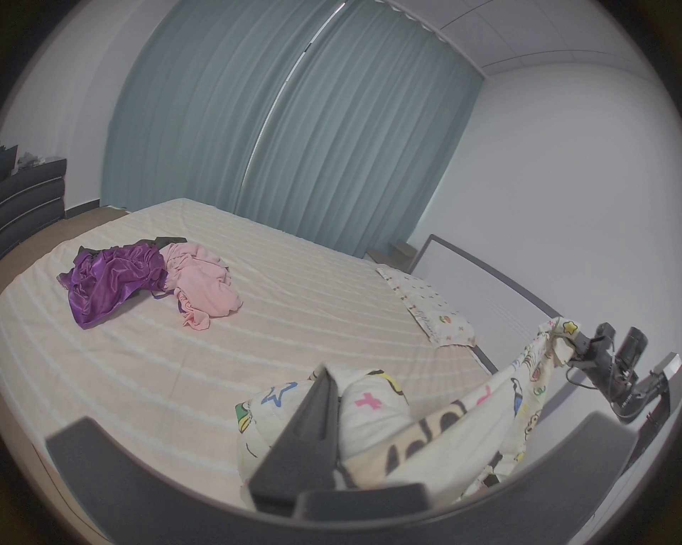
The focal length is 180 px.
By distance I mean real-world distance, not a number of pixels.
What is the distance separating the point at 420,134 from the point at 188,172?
6.667 ft

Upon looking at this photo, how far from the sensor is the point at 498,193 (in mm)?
977

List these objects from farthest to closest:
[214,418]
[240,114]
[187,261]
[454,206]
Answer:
1. [454,206]
2. [240,114]
3. [187,261]
4. [214,418]

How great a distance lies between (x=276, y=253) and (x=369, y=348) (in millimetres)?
638

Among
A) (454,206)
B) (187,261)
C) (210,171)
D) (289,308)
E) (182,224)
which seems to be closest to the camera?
(187,261)

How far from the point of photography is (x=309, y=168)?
134.9cm

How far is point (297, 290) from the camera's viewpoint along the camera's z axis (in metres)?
0.701

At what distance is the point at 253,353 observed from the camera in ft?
1.248

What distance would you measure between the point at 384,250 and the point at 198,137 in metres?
1.998

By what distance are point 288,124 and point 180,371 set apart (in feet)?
5.252

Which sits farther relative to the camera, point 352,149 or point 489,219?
point 352,149

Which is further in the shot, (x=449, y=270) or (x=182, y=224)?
(x=449, y=270)

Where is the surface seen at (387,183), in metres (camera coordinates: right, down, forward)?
(0.437, -0.807, 1.544)

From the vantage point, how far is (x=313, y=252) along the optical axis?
116.0 cm

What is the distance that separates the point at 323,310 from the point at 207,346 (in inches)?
15.59

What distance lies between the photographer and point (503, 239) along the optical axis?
3.002 feet

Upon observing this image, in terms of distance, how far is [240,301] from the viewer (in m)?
0.487

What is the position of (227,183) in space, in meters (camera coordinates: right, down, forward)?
(-0.903, -0.719, 1.253)

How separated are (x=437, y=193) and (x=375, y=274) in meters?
1.100

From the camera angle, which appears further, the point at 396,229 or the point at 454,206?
the point at 396,229

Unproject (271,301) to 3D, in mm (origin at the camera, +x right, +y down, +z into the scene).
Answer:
(-220, 93, 572)

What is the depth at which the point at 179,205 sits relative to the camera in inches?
34.33

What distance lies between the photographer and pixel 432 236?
1495mm
